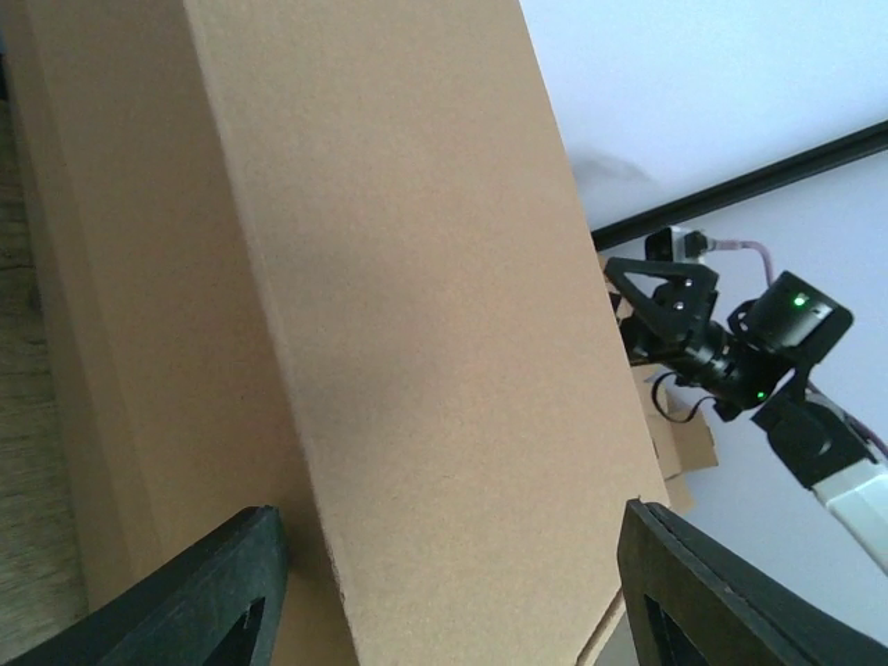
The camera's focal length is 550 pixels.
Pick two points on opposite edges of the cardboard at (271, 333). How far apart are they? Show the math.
Real size: about 21.9 cm
Opposite edges: (54, 367), (603, 283)
Size in pixels = sqrt((603 - 54)^2 + (367 - 283)^2) = 555 px
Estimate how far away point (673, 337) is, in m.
0.419
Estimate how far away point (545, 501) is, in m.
0.154
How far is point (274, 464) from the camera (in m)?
0.099
